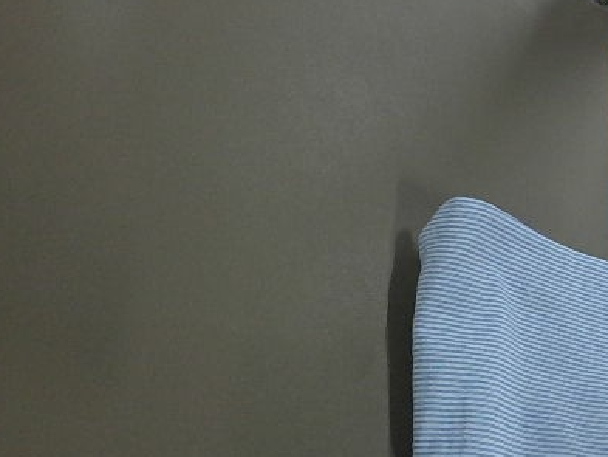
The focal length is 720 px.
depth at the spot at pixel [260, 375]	29 cm.
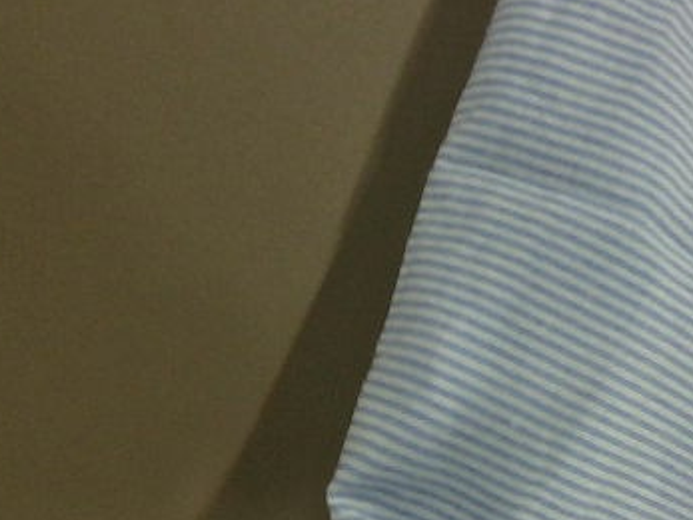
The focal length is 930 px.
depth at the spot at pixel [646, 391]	19 cm.
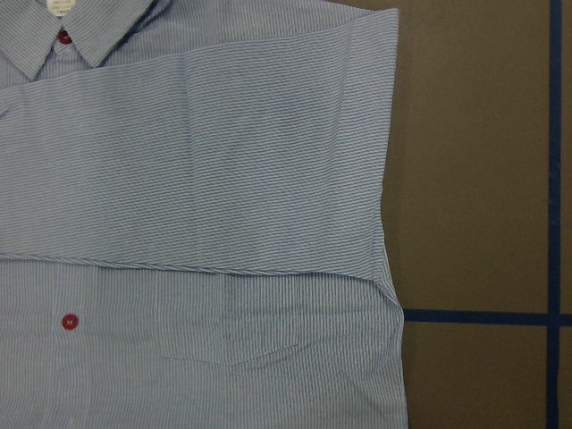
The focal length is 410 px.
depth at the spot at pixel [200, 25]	35 cm.
